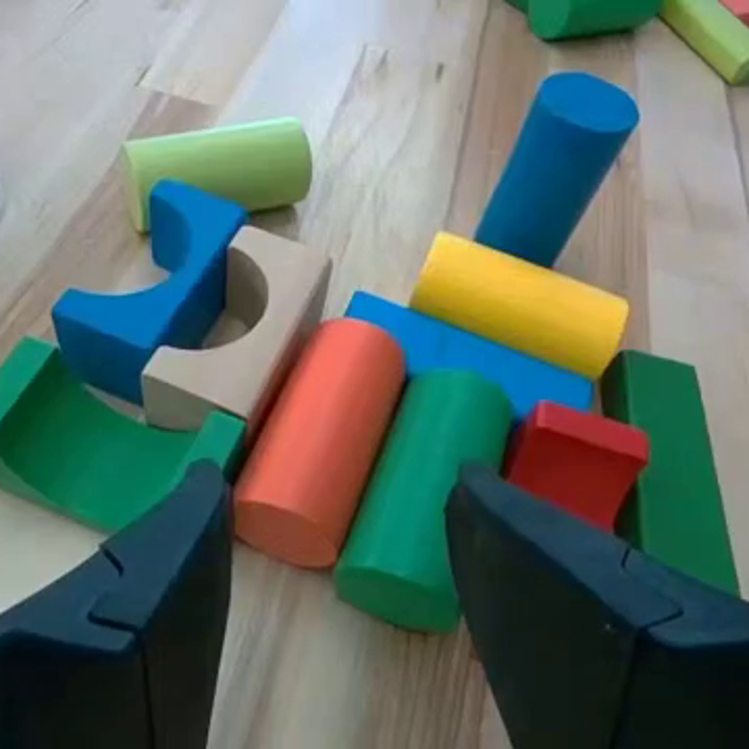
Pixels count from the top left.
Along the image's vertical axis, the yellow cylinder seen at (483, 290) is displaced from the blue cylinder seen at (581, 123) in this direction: down.
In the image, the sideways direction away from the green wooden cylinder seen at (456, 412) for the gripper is left.
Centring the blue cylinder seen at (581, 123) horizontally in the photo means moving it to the left.
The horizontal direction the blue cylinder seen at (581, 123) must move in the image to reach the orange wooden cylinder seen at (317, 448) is left.
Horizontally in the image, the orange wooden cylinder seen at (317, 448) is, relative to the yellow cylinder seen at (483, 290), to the left.
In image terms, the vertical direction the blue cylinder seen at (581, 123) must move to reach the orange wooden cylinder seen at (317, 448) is down.
